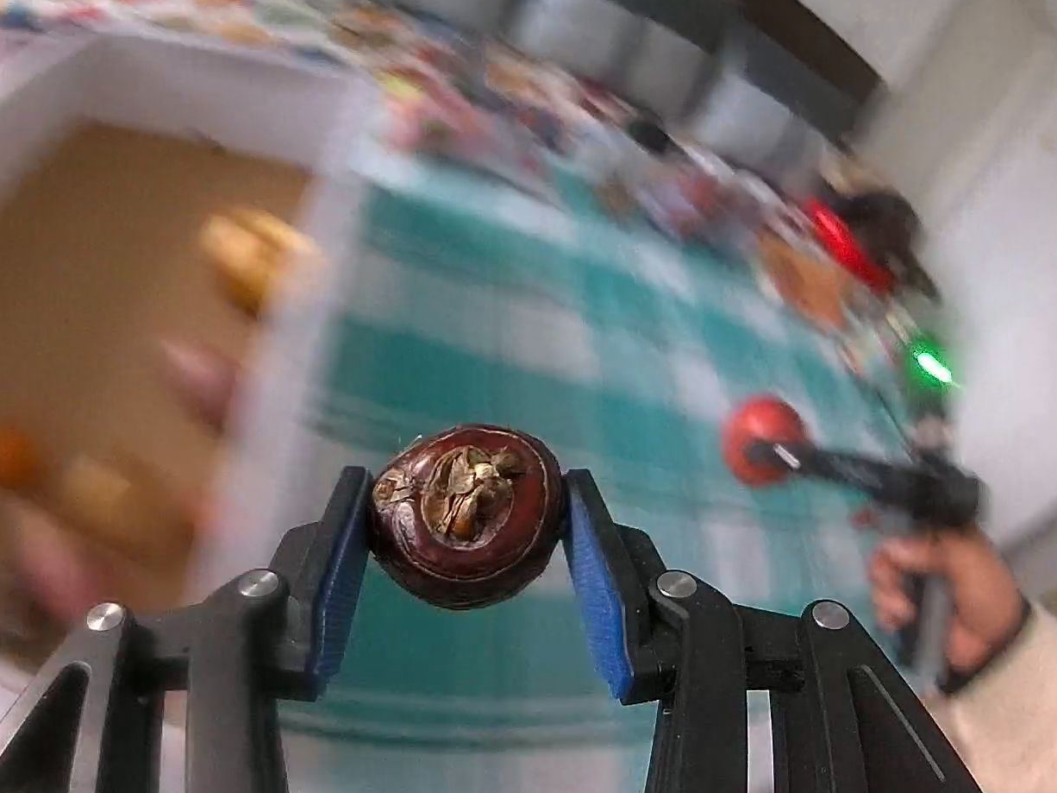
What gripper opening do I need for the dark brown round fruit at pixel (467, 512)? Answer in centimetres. 4.0
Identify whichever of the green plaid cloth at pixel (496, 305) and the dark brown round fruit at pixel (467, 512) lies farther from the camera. green plaid cloth
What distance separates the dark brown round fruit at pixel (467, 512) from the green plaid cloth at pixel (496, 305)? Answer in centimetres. 34.4
